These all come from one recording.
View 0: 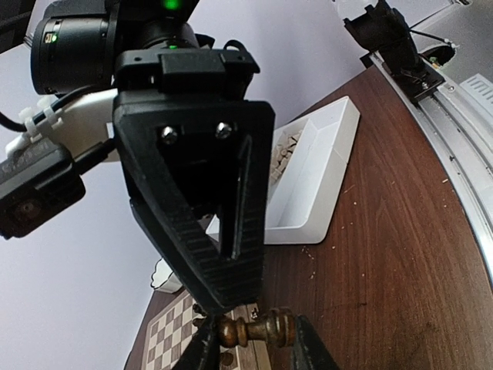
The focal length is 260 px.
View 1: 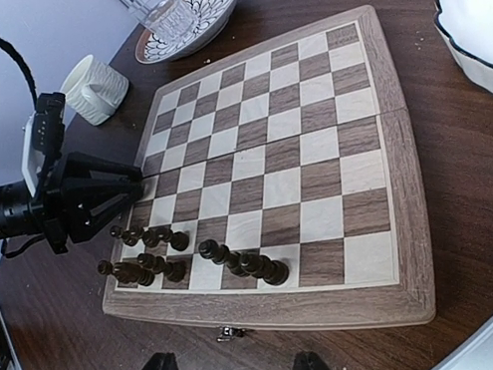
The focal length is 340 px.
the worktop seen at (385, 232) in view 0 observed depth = 253 mm
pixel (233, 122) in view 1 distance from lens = 311 mm
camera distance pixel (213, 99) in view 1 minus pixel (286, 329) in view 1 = 132 mm
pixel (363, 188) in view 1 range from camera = 214 mm
